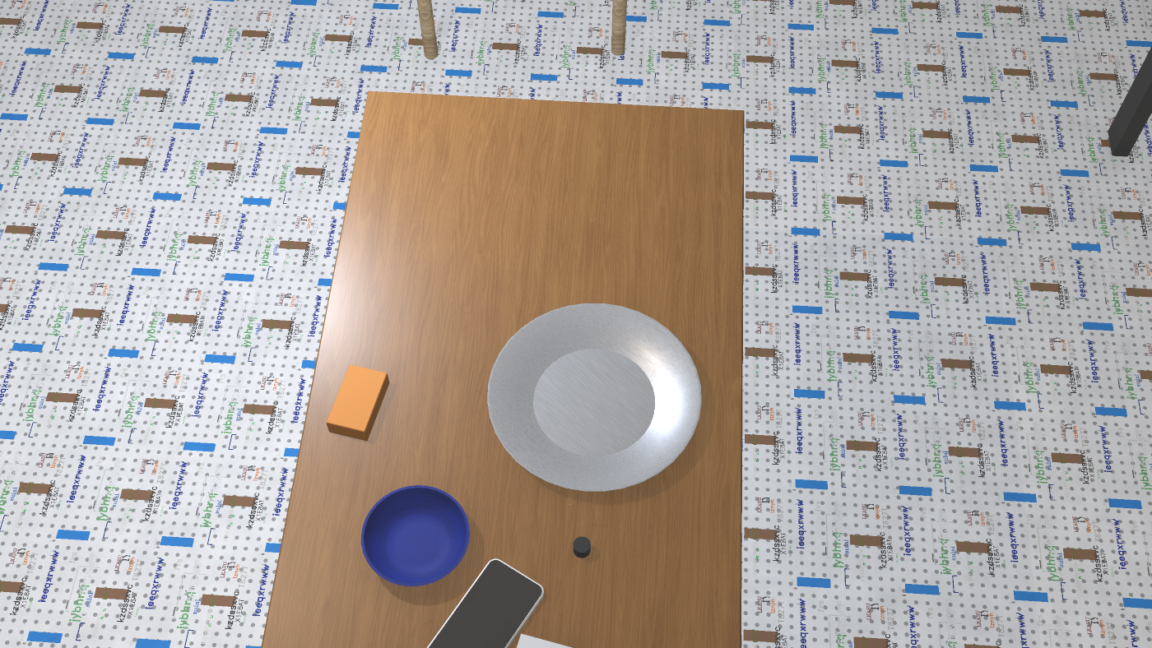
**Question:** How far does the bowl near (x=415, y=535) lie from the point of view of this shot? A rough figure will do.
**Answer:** 1.5 meters

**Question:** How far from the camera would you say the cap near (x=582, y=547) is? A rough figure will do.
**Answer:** 1.5 meters

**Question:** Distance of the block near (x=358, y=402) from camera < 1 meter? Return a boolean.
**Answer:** false

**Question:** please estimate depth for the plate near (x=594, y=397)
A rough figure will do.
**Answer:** 1.6 meters

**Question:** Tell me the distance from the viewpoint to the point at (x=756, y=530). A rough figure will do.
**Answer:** 2.2 meters

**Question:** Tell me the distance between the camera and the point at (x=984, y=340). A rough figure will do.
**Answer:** 2.4 meters

